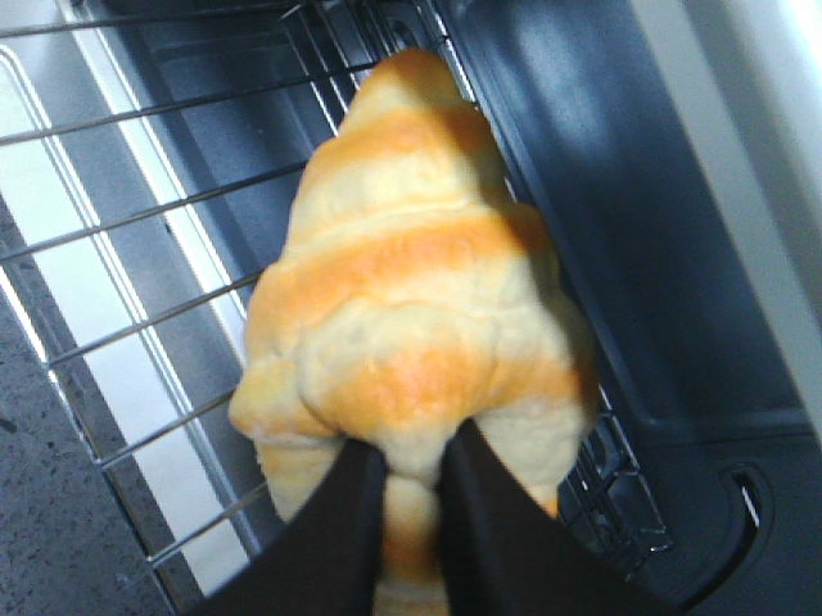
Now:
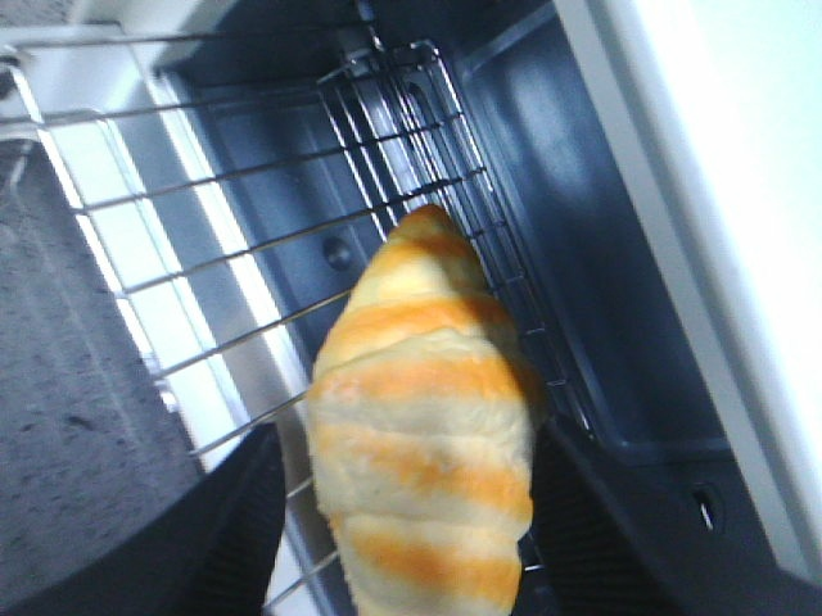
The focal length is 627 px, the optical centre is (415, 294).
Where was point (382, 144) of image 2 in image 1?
[354, 75]
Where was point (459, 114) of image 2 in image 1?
[446, 38]
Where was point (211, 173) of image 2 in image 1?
[139, 106]
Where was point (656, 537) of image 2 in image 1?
on the gripper
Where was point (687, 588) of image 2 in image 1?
on the gripper
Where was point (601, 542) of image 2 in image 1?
on the gripper
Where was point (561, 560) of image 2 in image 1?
on the gripper
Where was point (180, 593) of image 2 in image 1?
on the gripper
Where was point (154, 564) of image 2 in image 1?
on the gripper
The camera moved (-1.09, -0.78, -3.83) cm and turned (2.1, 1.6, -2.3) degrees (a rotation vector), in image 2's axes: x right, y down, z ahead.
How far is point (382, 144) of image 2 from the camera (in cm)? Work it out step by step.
Match in image 1: (354, 75)
Lens distortion: small
With the camera's turn undone = (354, 75) rotated by (-2.1, -1.6, 2.3) degrees = (345, 97)
Shift in y = 97 - 144 = -47 px
Pixels from centre = 97 - 294 = -197 px
Depth = (focal length × move down - pixels from centre × move ahead) / shift = (627 × (-0.78) - (-197) × (-3.83)) / (-47) = (-489.06 - 754.51) / (-47) = -1243.57 / (-47) = 26.5 cm
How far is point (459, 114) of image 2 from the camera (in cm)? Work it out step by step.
Match in image 1: (446, 38)
Lens distortion: small
With the camera's turn undone = (446, 38) rotated by (-2.1, -1.6, 2.3) degrees = (438, 66)
Shift in y = 66 - 114 = -48 px
Pixels from centre = 66 - 294 = -228 px
Depth = (focal length × move down - pixels from centre × move ahead) / shift = (627 × (-0.78) - (-228) × (-3.83)) / (-48) = (-489.06 - 873.24) / (-48) = -1362.3 / (-48) = 28.4 cm
